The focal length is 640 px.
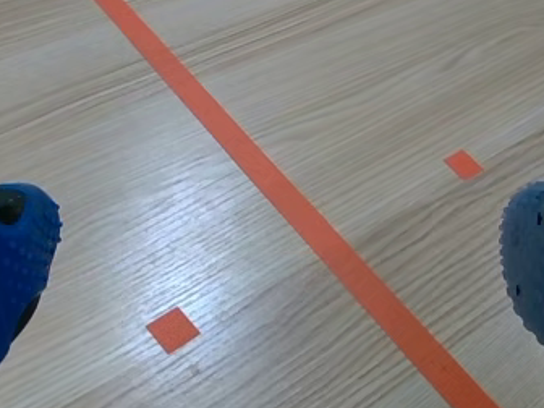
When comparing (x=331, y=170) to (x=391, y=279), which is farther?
(x=331, y=170)

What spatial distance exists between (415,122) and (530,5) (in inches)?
7.01

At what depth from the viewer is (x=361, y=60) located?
458 mm

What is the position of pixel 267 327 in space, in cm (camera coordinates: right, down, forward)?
(-0.3, 6.4, 33.0)

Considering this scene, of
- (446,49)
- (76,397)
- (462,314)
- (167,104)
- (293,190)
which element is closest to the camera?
(76,397)

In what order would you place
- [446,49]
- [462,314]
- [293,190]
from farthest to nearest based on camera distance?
[446,49] > [293,190] > [462,314]

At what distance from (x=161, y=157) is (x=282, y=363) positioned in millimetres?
147

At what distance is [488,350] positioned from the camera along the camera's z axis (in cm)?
33.7

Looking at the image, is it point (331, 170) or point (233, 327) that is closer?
point (233, 327)

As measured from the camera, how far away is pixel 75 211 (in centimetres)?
35.8

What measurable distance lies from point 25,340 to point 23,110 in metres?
0.159

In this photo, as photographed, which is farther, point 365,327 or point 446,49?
point 446,49

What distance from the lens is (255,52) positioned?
0.453m

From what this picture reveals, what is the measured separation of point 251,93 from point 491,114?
0.536 ft

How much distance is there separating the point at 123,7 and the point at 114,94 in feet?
0.305

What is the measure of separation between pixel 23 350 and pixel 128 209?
0.097m

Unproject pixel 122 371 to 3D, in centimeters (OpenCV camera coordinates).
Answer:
(-7.3, 8.1, 30.8)

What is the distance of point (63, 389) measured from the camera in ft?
0.983

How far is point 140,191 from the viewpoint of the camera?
1.218 ft

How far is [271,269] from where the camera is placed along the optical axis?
351mm

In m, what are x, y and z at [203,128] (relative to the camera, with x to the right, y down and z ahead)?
(-0.044, -0.048, 0.405)

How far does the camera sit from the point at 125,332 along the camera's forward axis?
319 mm

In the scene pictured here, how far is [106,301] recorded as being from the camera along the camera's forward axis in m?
0.328
